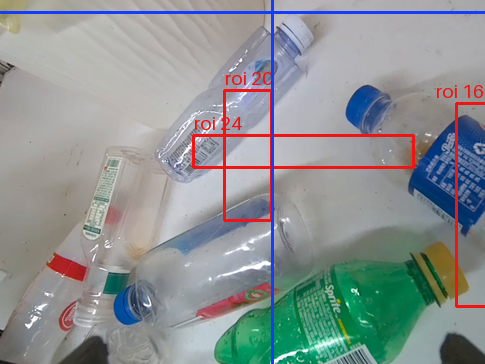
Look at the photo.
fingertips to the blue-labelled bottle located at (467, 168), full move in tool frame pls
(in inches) right 4.2 inches, then up 0.2 inches, then forward 4.0 inches
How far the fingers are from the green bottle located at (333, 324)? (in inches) about 4.3 inches
